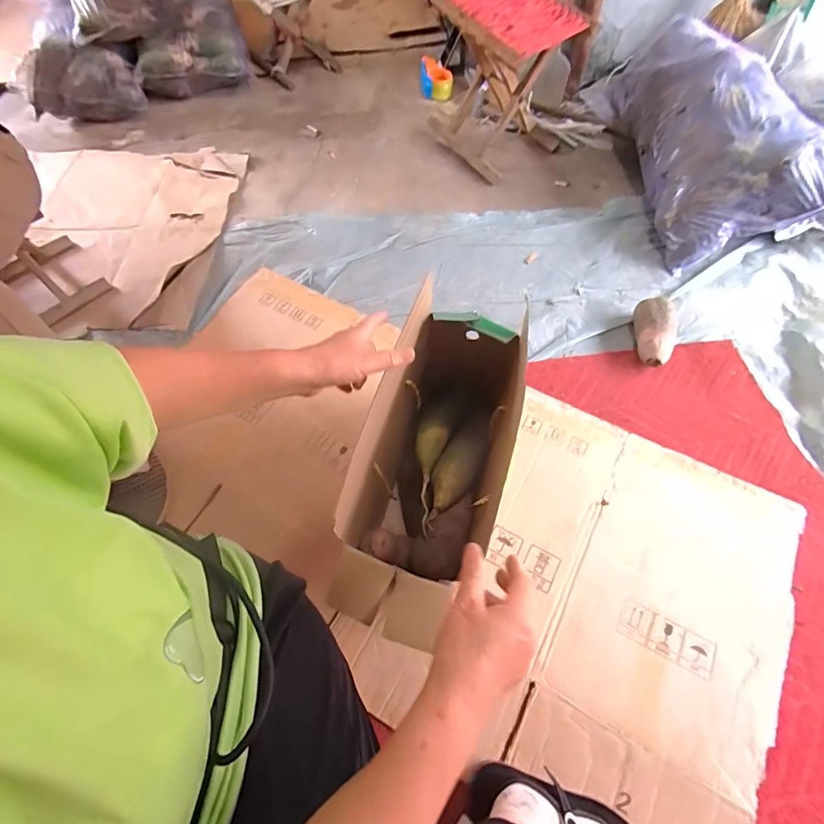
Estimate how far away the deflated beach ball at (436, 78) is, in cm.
146.7
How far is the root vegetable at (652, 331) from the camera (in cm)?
91.2
